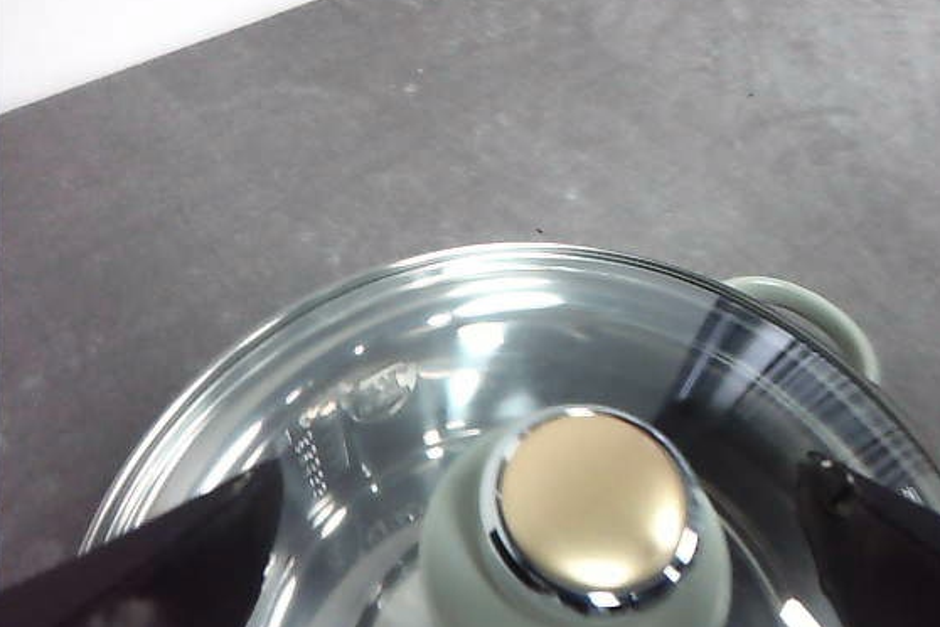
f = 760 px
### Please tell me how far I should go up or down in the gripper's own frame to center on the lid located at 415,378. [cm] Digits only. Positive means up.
-4

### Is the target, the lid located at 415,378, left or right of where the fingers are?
left

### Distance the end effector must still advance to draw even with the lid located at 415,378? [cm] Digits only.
13

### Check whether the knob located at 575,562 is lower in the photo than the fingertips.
yes

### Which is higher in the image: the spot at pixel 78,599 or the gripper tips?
the gripper tips

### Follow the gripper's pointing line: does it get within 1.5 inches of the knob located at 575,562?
yes

